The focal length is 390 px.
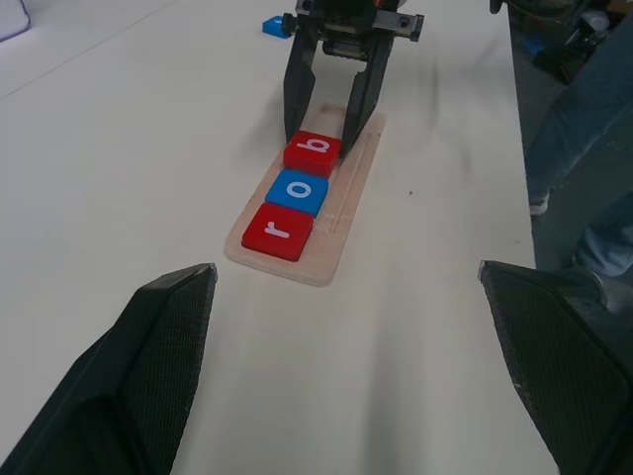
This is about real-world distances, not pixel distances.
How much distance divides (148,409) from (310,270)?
0.501 ft

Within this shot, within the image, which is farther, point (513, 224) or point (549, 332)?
point (513, 224)

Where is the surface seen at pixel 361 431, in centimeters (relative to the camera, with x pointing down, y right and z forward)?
(8.7, 1.6, 16.9)

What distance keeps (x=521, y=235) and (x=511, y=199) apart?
0.111ft

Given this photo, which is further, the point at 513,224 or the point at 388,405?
the point at 513,224

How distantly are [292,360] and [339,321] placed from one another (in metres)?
0.032

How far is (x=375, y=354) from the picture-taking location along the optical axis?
0.632ft

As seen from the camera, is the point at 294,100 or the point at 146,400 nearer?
the point at 146,400

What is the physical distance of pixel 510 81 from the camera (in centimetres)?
40.0

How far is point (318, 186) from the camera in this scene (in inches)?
9.71

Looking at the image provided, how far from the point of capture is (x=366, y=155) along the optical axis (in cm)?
29.1

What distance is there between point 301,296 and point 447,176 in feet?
0.491

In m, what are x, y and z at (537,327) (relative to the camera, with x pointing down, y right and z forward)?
(0.019, 0.042, 0.078)

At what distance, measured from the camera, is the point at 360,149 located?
294 mm

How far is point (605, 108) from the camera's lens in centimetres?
90.2

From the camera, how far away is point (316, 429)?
16.8 centimetres

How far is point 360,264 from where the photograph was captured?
224 mm

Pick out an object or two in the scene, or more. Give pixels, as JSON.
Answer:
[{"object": "blue block", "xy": [272, 23]}]
